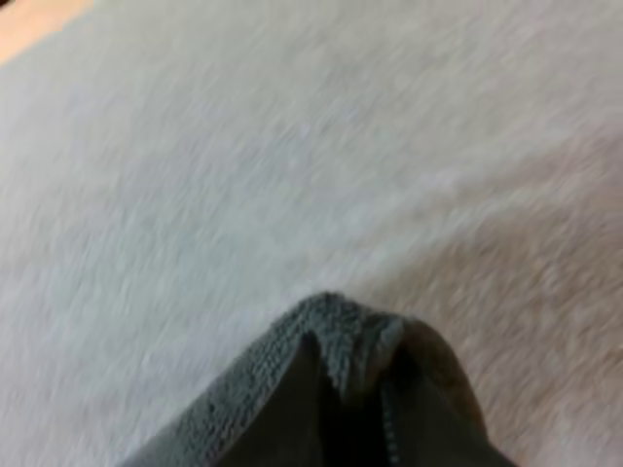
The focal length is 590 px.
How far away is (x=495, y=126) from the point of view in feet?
0.948

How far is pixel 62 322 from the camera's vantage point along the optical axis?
1.149 feet

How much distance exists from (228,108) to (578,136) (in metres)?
0.190

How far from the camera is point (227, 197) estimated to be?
33.3 cm

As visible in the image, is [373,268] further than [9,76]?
No

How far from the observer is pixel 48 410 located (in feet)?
1.103

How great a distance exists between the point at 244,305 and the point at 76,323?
0.356 feet

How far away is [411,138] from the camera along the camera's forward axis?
0.994ft

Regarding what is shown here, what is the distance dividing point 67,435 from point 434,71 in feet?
0.910

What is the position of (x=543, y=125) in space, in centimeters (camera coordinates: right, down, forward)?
(10.6, -5.5, 28.1)

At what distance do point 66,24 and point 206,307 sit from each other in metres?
0.240

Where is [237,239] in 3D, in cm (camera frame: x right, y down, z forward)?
(-4.5, -0.1, 32.4)

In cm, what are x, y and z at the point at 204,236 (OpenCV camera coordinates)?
(-6.4, -0.3, 33.1)

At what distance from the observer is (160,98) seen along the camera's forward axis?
1.211 ft

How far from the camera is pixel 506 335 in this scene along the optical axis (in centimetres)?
26.2

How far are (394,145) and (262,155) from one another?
7.6 cm

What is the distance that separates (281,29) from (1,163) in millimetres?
212

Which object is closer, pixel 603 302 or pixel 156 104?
pixel 603 302

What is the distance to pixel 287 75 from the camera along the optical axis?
13.40 inches

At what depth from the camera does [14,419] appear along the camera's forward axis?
343 millimetres
